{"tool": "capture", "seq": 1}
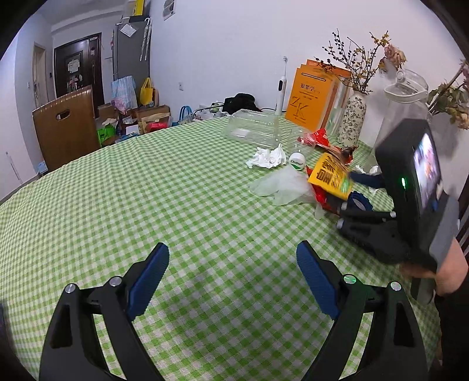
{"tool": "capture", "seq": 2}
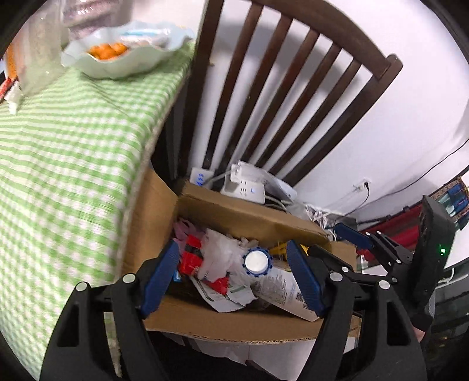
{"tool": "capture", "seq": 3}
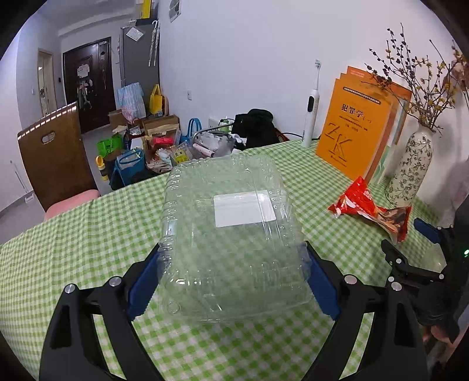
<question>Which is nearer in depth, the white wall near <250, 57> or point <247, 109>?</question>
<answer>The white wall near <250, 57>.</answer>
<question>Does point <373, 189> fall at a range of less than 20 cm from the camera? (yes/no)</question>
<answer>No.</answer>
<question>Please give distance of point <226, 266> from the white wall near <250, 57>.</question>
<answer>85.8 cm.</answer>
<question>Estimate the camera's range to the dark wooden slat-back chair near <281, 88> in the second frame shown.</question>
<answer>30.1 cm.</answer>
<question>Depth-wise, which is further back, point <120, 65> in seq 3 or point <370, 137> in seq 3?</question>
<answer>Point <120, 65> in seq 3.</answer>
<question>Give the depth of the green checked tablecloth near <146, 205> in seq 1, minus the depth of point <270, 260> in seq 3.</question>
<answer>13.9 cm.</answer>
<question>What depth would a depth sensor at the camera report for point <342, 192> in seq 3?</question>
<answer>30.2 cm.</answer>
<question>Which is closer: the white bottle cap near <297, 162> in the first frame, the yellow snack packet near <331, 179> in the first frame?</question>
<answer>The yellow snack packet.</answer>
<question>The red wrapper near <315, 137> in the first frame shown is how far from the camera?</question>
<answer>42.6 cm.</answer>
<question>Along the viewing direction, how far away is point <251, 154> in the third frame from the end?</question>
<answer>36.3 cm.</answer>
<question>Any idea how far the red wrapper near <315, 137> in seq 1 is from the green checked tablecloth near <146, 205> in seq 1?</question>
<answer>42.2 cm.</answer>
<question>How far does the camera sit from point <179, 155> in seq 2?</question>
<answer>45.0 cm.</answer>
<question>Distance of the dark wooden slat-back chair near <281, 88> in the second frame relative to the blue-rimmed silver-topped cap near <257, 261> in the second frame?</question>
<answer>33.0 cm.</answer>
